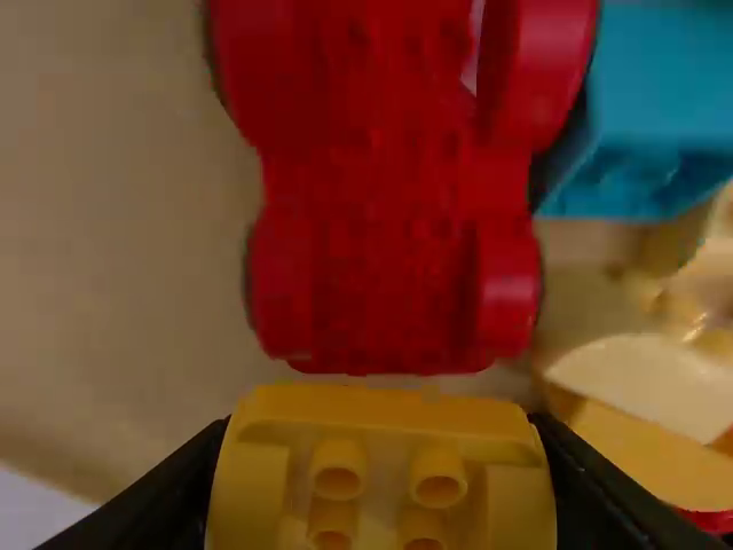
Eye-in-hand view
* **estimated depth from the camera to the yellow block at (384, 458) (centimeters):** 7
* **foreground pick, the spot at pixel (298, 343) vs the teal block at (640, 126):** teal block at (640, 126)
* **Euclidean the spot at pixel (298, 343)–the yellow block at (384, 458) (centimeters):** 3
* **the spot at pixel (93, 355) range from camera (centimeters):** 13
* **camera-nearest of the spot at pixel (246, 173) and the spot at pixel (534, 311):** spot at pixel (534, 311)
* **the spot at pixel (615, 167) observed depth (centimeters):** 7
